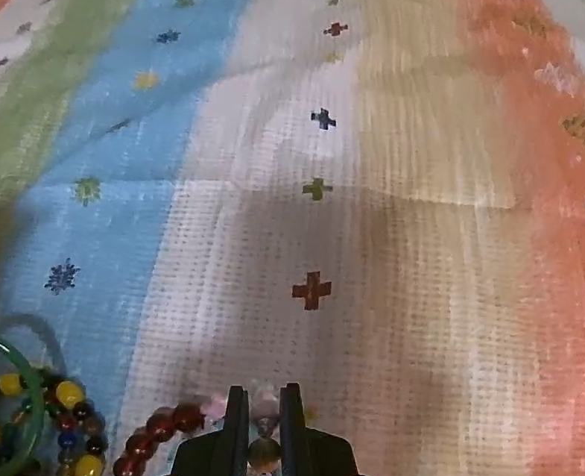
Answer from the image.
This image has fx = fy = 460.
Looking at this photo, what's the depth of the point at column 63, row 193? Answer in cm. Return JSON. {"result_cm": 27.0}
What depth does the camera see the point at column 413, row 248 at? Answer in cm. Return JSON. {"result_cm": 23.0}
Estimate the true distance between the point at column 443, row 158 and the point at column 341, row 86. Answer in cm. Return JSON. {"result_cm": 8.7}
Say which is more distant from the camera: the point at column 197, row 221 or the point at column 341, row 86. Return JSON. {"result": "point at column 341, row 86"}
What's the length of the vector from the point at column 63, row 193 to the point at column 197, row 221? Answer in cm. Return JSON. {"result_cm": 10.0}
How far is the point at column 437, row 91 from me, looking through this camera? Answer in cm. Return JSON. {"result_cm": 29.9}
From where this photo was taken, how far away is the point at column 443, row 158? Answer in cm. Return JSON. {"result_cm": 26.3}
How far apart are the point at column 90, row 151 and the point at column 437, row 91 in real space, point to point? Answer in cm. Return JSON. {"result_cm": 24.0}
